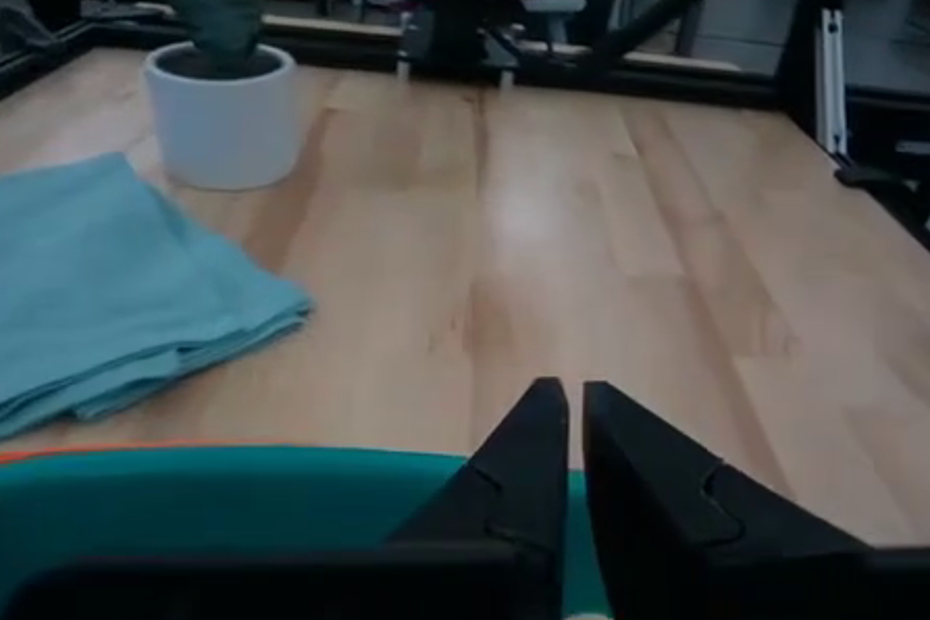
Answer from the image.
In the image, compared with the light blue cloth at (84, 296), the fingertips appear lower.
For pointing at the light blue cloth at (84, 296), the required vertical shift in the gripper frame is down.
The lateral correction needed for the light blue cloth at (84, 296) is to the left.
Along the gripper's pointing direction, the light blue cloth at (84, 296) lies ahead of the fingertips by 214 millimeters.
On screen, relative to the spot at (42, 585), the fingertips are higher.
